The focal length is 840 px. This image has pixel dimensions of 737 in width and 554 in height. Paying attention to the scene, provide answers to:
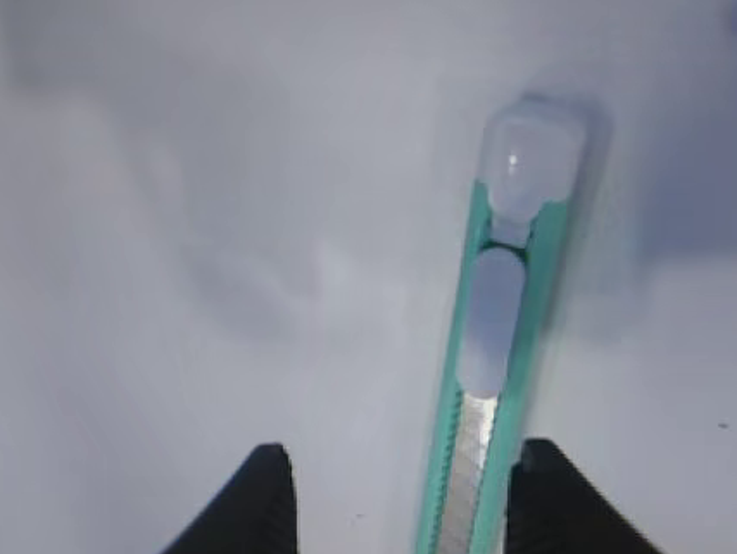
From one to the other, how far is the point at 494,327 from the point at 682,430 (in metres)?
0.039

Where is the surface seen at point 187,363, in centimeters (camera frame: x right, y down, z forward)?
(-4.1, 2.0, 19.3)

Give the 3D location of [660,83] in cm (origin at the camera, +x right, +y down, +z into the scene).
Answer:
(4.4, -2.9, 12.8)

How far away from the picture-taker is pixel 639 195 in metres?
0.136

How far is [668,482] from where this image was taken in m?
0.152

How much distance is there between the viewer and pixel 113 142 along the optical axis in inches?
7.00

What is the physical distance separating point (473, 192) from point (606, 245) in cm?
2.4

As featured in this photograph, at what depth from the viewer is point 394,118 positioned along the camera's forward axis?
149 mm

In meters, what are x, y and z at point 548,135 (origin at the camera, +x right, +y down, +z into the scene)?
(0.028, -0.022, 0.131)

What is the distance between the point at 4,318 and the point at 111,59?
0.259ft

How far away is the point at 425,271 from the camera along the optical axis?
0.158m

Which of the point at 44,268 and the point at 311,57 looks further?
the point at 44,268

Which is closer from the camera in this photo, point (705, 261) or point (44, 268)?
point (705, 261)

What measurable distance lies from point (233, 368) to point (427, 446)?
4.7 cm

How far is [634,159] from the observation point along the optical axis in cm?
13.4

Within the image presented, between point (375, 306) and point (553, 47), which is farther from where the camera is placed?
point (375, 306)

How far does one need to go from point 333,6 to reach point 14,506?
0.574ft

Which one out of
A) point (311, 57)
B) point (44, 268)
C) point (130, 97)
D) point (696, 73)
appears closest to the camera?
point (696, 73)

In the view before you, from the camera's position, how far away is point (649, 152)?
0.435 ft

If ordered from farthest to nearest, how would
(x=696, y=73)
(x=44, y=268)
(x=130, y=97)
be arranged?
1. (x=44, y=268)
2. (x=130, y=97)
3. (x=696, y=73)

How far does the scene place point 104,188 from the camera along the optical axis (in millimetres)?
184

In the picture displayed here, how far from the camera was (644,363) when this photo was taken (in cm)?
14.6

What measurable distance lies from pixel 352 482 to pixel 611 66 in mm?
104
